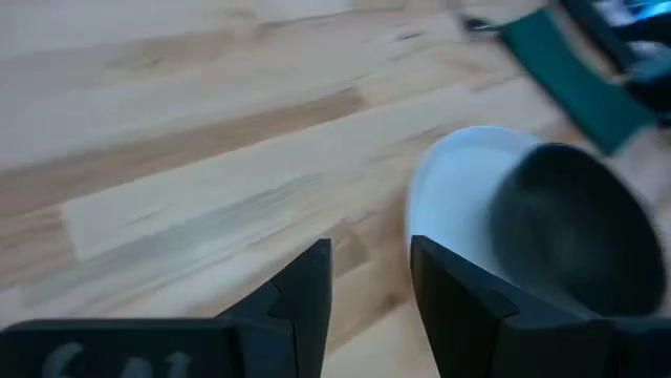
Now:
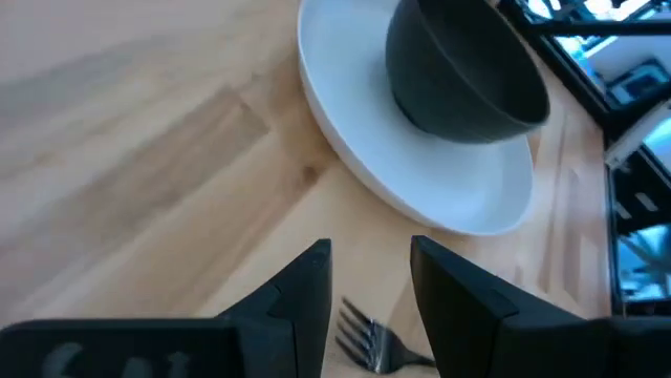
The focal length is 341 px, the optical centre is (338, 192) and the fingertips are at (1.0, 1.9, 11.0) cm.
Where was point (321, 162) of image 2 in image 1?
[404, 293]
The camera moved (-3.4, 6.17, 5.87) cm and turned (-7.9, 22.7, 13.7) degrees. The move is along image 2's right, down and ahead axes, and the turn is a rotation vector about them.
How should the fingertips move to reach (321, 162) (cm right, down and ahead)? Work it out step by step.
Match in image 1: (404, 293)
Lens distortion: small
With the camera's turn undone = (404, 293) rotated by (7.9, -22.7, -13.7) degrees = (284, 241)
Shift in y = 241 - 162 = 79 px
Pixels from centre = 241 - 192 = 49 px
Depth = (focal length * move down - pixels from centre * move ahead) / shift = (341 * 6.17 - 49 * 5.87) / 79 = (2103.97 - 287.63) / 79 = 1816.34 / 79 = 23.0 cm
Right of the camera = (x - centre x) * depth / focal length = (321 - 338) * 23.0 / 341 = -1.1 cm
Down from the camera = (y - centre y) * depth / focal length = (162 - 192) * 23.0 / 341 = -2.0 cm
From the fingertips = (right, down, depth) - fingertips = (-1.1, -2.0, 23.0) - (1.0, 1.9, 11.0) = (-2.1, -3.9, 12.0) cm
Between the fingers? no
